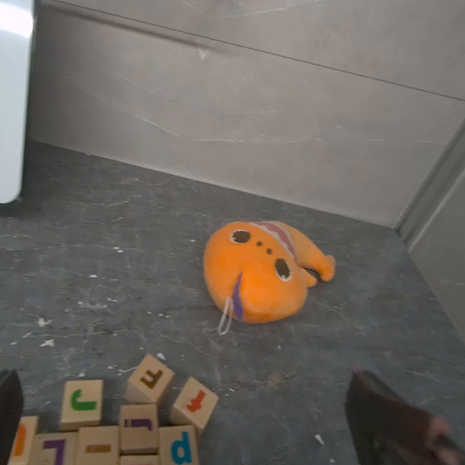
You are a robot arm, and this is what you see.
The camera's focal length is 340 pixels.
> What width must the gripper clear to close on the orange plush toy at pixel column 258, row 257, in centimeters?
It's about 10.7 cm across.
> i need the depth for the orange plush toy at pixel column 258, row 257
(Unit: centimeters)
That's 35.8 cm.
